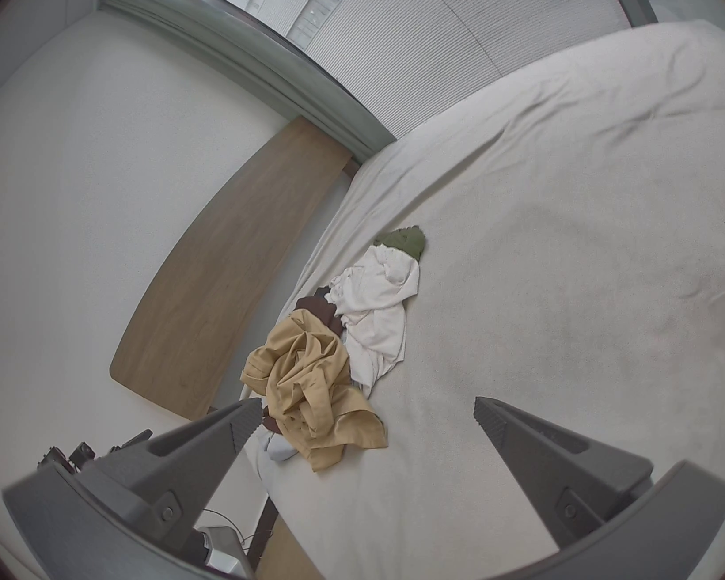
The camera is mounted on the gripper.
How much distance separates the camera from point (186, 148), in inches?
30.2 in

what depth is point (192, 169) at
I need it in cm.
78.5 cm

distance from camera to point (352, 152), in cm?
120.6 cm

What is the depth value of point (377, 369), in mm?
350 mm

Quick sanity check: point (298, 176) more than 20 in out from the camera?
yes

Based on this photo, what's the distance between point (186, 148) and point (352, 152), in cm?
87.1 cm

